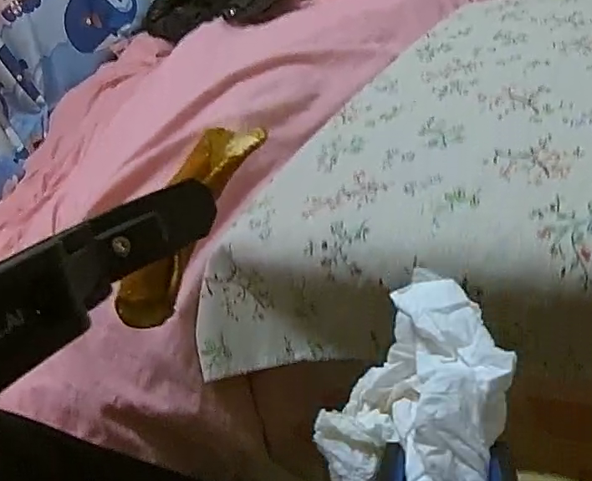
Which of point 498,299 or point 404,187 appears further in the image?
point 404,187

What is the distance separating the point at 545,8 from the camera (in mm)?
471

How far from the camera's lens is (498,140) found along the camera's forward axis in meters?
0.284

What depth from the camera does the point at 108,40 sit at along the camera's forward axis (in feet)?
4.828

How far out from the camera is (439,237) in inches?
9.18

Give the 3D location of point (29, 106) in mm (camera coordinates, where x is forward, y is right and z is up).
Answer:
(1311, -787, 405)

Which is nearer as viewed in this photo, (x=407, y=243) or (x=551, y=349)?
(x=551, y=349)

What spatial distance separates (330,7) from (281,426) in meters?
0.575

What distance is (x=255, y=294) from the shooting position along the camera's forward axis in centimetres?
34.4

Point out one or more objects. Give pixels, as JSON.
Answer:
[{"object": "crumpled white tissue", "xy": [444, 442]}]

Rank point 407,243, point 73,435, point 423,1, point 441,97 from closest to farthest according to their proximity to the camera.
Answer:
point 407,243
point 73,435
point 441,97
point 423,1

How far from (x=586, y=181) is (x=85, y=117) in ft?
3.939

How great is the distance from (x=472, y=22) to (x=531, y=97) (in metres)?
0.250

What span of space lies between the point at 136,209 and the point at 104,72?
4.691ft

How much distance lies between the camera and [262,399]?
36.9cm

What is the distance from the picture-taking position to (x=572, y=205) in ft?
0.671

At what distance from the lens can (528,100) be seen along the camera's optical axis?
0.312m

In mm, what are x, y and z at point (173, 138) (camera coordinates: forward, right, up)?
(432, -108, 89)
